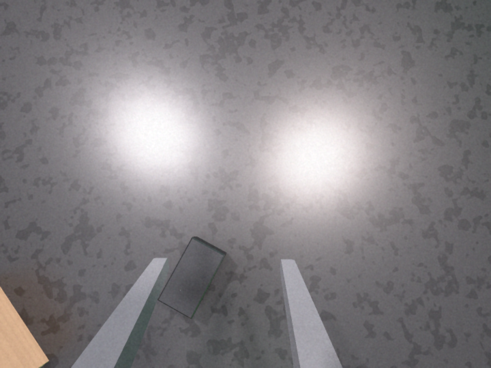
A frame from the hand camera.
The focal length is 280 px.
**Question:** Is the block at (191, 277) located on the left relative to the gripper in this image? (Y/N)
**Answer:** Y

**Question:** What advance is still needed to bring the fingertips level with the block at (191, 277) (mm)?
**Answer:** Roughly 48 millimeters ahead of the tips.

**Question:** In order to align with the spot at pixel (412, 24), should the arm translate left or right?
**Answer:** Easy: right.

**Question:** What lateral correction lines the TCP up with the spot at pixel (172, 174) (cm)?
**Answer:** 4.7 centimeters left, roughly.

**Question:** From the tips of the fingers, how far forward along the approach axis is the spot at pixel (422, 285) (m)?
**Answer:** About 0.065 meters.

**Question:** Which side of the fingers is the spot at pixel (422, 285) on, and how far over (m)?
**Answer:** For the spot at pixel (422, 285): 0.133 meters right.

